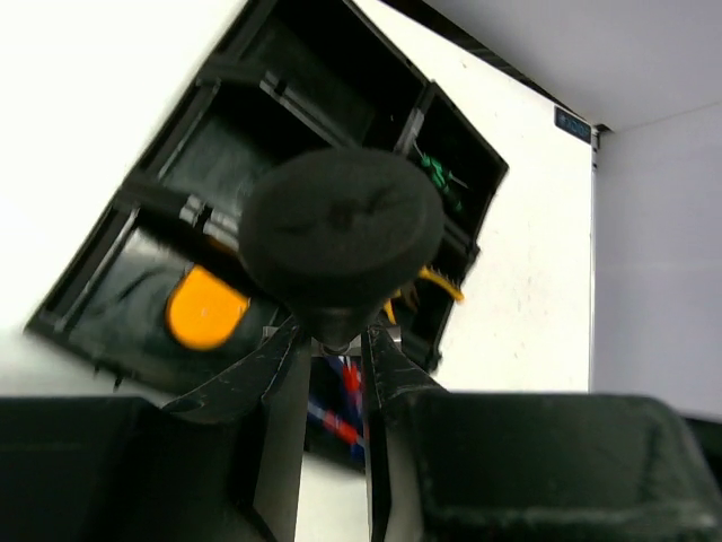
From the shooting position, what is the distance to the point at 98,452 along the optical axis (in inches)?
1.45

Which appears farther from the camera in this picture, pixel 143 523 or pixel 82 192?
pixel 82 192

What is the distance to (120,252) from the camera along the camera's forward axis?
34.8 centimetres

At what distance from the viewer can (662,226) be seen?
0.715 metres

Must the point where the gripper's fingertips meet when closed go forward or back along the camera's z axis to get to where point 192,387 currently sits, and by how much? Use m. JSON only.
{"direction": "forward", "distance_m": 0.192}

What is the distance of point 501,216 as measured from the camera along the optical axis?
611 millimetres

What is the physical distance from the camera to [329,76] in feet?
1.527

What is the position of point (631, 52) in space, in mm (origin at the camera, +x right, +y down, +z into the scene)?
(382, -305, 600)

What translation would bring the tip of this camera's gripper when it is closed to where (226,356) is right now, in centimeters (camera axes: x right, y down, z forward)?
(-10.7, 5.5, 24.3)

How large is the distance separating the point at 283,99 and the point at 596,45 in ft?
1.598

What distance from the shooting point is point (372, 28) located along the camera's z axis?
40.8 cm

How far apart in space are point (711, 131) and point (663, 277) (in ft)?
0.758

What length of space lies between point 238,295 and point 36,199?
165mm

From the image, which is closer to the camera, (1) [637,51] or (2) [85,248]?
(2) [85,248]

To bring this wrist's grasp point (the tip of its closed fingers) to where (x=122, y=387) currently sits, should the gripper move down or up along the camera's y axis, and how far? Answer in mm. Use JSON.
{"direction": "down", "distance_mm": 72}

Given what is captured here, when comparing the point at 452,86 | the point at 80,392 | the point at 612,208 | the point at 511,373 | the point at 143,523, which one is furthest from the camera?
the point at 612,208

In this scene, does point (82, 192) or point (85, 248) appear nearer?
point (85, 248)

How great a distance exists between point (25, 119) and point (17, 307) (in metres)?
0.138

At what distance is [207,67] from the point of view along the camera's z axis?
355 mm

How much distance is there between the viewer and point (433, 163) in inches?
19.42

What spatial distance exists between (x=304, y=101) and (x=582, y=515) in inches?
14.60

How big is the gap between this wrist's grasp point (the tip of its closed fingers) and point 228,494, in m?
0.088

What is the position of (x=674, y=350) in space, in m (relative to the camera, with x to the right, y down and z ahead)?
(0.504, 0.118, 0.686)

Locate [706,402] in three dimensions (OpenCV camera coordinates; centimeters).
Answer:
(52.2, 18.7, 64.6)

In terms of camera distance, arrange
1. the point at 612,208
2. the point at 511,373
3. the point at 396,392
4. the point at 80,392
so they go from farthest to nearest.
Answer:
the point at 612,208, the point at 511,373, the point at 80,392, the point at 396,392

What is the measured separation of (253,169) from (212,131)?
48mm

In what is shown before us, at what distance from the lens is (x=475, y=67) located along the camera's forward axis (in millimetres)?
595
